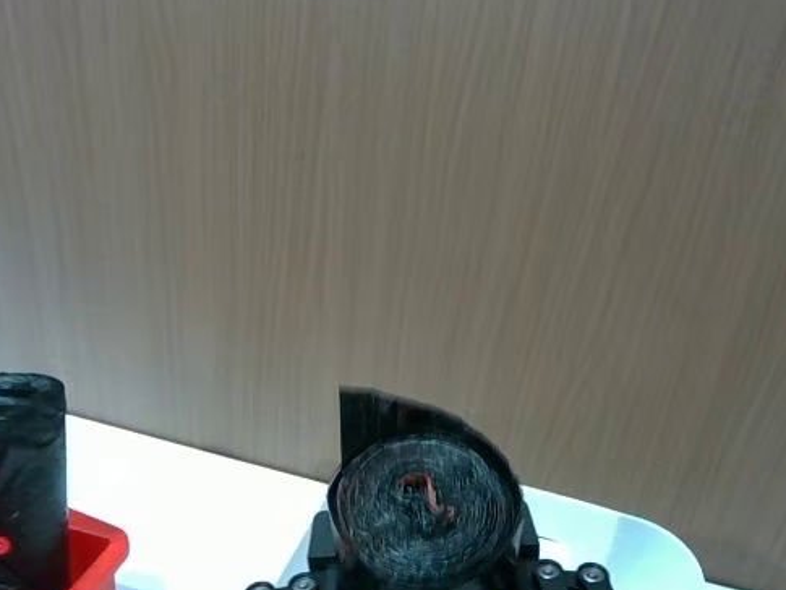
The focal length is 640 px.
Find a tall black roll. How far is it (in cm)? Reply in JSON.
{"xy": [427, 495], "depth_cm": 13.4}
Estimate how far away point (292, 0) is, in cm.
36.2
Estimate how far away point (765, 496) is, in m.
0.422
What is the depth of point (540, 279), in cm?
39.7
